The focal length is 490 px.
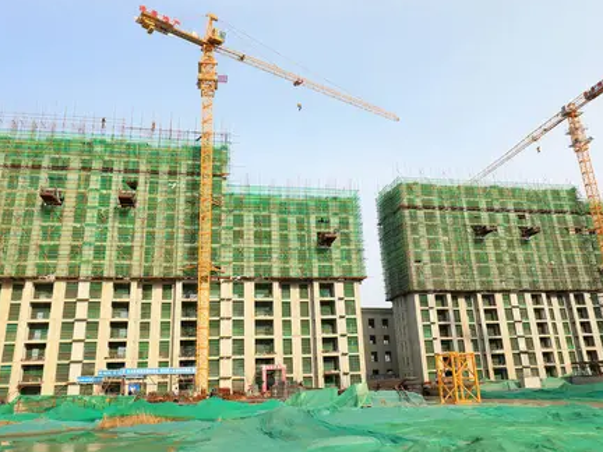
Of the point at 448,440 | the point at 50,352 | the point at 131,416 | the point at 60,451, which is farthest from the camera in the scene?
the point at 50,352

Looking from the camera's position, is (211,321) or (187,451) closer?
(187,451)

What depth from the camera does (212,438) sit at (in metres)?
21.0

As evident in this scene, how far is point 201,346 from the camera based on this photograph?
69557mm

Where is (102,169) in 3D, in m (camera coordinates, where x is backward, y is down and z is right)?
(-78.08, -9.17, -32.30)

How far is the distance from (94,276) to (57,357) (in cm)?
1205

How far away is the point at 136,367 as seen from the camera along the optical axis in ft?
229

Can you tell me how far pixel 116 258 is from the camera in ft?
243

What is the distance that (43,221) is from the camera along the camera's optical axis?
73.4 meters

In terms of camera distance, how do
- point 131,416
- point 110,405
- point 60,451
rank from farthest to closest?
point 110,405, point 131,416, point 60,451

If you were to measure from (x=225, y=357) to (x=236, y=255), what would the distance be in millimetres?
15946

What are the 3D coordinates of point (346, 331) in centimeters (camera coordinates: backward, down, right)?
(-7868, 1676, 718)

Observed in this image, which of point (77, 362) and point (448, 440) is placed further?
point (77, 362)

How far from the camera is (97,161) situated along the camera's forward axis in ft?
256

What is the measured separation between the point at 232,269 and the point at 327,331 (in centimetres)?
1816

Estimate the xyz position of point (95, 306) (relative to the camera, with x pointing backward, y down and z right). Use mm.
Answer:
(-71780, 11825, -30404)

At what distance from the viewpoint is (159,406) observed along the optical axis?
36.0 m

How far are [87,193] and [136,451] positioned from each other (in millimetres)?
64500

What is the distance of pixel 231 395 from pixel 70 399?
22887mm

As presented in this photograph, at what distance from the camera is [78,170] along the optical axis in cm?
7689

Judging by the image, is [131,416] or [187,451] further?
[131,416]

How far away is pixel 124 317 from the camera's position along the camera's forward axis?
237ft

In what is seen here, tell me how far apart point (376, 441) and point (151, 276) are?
6289 cm
